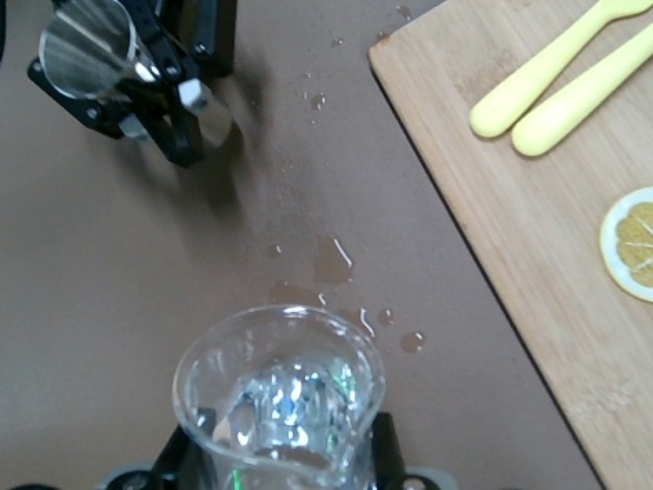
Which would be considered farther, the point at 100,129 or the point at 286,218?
the point at 286,218

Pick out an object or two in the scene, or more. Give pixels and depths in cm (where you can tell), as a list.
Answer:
- clear glass beaker [279, 427]
- cone cup [89, 44]: 23.2 cm

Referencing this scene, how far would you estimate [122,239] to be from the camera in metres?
0.375

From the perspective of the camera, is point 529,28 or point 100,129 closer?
point 100,129

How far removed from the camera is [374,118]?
0.336 meters

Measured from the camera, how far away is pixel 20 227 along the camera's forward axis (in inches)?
15.89

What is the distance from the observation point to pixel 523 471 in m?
0.280

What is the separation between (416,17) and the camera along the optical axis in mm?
338

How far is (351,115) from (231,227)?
0.349 feet

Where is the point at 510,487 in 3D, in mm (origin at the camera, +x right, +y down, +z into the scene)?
(97, 129, 281)

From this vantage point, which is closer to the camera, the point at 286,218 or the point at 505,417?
the point at 505,417

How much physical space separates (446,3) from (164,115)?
18.1 centimetres

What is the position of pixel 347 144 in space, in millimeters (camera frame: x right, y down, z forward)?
(13, -64, 338)

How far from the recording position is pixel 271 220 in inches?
13.58

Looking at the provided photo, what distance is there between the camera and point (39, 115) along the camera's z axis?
0.416 m

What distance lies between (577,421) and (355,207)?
0.550 feet

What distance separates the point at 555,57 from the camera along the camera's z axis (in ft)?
0.941

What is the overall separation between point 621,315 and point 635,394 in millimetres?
38
